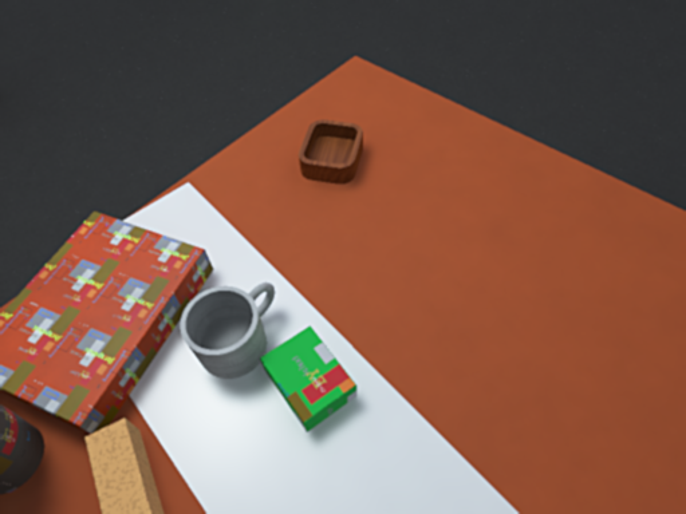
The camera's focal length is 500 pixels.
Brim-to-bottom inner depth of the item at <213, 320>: 5.3 cm
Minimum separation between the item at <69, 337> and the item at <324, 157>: 18.0 cm
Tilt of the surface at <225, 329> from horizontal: 0°
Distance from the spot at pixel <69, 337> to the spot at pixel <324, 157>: 38.4 cm
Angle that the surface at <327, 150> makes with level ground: 0°
